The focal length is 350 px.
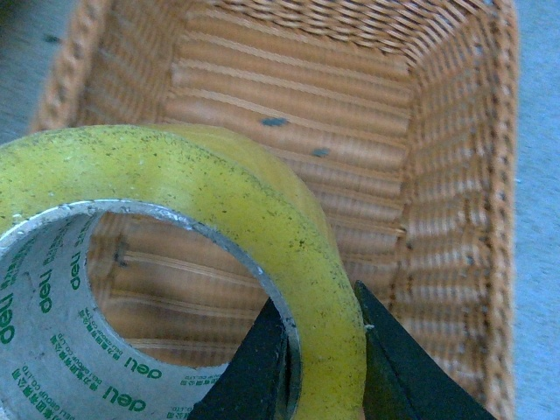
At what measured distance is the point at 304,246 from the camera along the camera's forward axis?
71 mm

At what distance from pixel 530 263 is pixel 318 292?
271mm

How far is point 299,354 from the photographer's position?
76mm

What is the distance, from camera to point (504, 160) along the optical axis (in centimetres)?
19.8

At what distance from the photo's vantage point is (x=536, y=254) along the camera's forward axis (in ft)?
0.89

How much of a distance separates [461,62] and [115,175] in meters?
0.25

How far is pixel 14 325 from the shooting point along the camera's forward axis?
9.2cm

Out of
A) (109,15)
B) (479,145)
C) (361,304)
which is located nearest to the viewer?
(361,304)

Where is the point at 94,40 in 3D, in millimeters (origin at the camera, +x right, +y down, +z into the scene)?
(-92, -87, 172)

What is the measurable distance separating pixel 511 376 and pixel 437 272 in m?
0.06

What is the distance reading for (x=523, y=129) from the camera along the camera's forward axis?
0.30 metres

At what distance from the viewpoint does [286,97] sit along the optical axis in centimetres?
24.7

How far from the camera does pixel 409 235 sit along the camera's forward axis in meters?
0.23

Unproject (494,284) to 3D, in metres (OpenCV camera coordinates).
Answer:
(0.114, 0.038, 0.183)

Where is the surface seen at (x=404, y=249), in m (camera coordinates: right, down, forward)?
(0.082, 0.024, 0.230)

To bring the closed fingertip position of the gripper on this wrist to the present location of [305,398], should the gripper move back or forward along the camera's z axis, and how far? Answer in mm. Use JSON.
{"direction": "back", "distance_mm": 22}

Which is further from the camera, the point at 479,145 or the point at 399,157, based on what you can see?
the point at 399,157

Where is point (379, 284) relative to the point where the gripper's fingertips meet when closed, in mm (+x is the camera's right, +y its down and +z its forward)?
(56, 23, 125)

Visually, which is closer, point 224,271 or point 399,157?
point 224,271

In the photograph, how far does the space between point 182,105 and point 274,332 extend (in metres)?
0.19

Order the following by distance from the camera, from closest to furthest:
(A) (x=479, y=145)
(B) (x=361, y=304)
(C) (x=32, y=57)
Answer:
(B) (x=361, y=304) → (A) (x=479, y=145) → (C) (x=32, y=57)

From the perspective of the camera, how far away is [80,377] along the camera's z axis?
108mm

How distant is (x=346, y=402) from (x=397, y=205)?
7.50 inches

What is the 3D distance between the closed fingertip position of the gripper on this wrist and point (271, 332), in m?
0.03

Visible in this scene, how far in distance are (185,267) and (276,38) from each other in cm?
17.6

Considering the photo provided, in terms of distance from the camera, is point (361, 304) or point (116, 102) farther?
point (116, 102)

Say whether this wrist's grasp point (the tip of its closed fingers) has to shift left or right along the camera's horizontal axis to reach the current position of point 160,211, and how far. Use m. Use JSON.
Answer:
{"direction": "left", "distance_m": 0.032}
